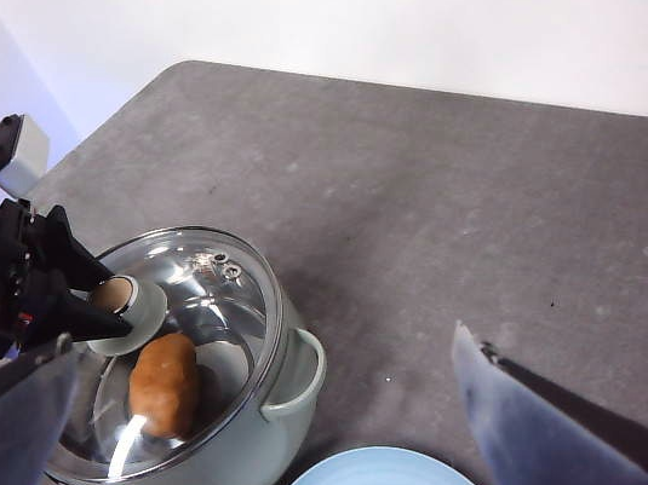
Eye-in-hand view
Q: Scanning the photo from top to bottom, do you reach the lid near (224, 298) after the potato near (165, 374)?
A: No.
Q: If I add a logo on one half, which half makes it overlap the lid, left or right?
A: Left.
